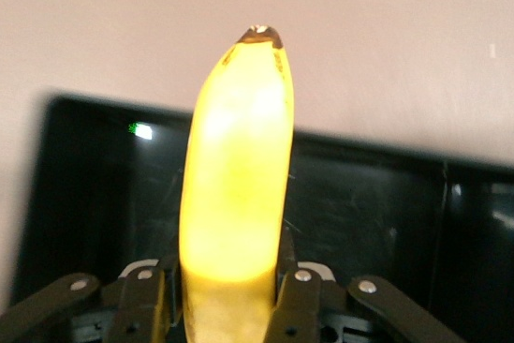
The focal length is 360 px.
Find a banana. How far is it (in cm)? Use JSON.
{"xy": [241, 127], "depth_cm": 11.7}
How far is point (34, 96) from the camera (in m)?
0.322
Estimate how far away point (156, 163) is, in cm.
31.7
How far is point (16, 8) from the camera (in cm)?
32.5
